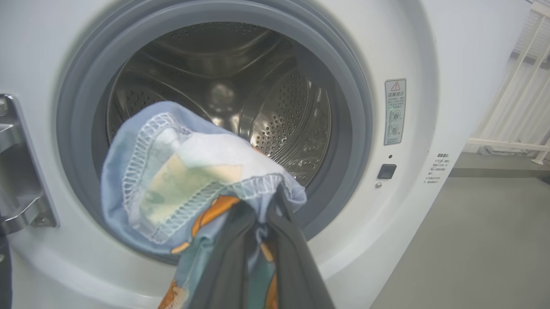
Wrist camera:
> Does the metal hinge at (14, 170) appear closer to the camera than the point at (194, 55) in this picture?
Yes.
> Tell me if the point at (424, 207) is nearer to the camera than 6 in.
No.
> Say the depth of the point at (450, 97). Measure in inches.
Looks like 10.2 in.
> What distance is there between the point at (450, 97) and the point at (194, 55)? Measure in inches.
I get 17.8 in.
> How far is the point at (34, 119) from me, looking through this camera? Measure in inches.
Its depth is about 7.0 in.
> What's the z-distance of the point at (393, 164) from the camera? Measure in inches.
Somewhere near 12.3 in.
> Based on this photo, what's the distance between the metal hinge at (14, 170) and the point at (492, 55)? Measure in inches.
About 19.4 in, straight-line.
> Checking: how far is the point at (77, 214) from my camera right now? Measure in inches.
Approximately 9.1 in.
